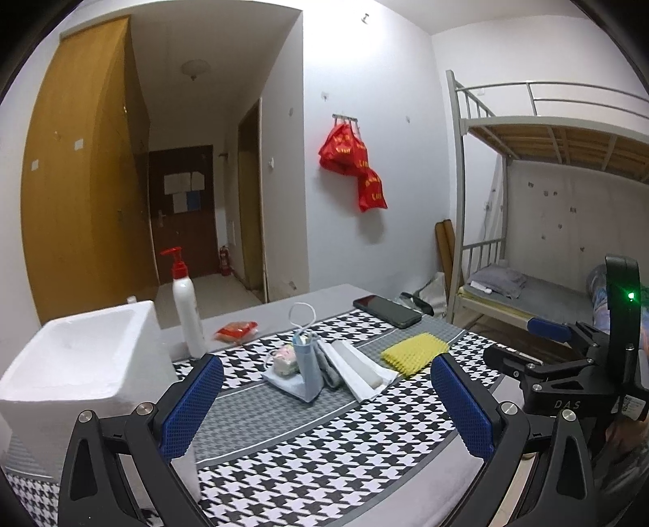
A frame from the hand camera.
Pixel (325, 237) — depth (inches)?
Around 61.1 in.
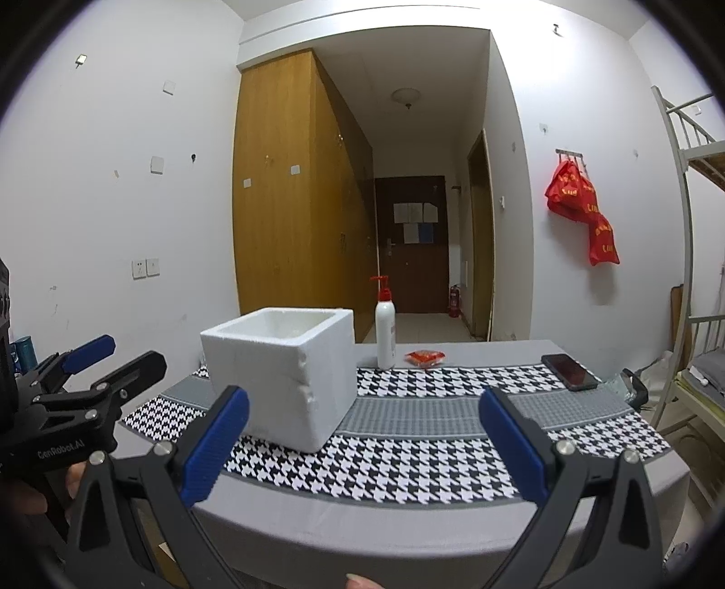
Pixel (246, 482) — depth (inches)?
Around 10.6 in.
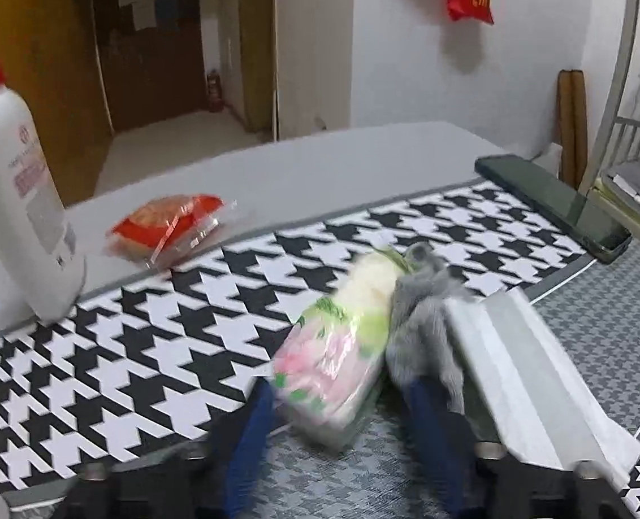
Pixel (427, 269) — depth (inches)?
Around 5.8 in.
